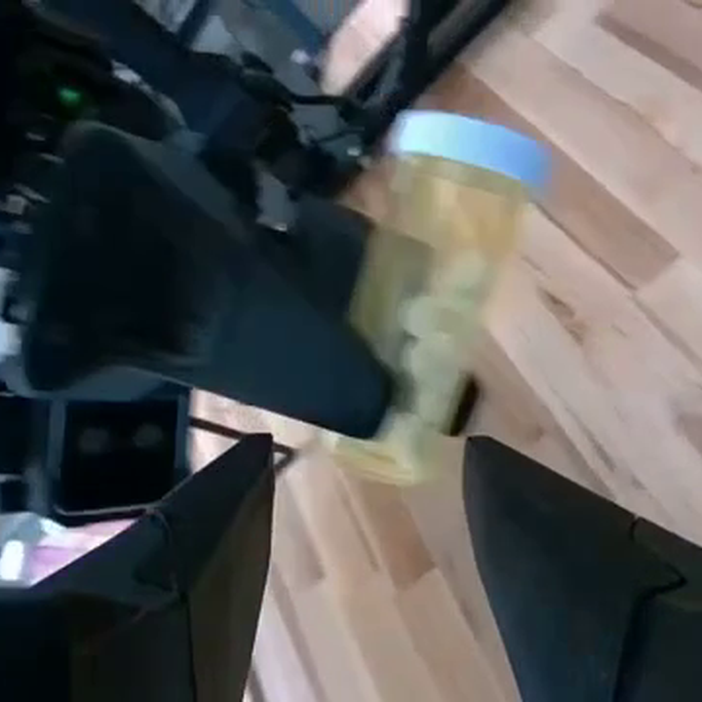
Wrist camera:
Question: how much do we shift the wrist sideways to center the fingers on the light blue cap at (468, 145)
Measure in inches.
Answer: Right by 0.5 inches

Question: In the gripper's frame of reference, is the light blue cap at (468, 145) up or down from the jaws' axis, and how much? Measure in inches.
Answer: Up by 2.1 inches

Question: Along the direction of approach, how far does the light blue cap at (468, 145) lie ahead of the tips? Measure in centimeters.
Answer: Approximately 0.8 centimeters

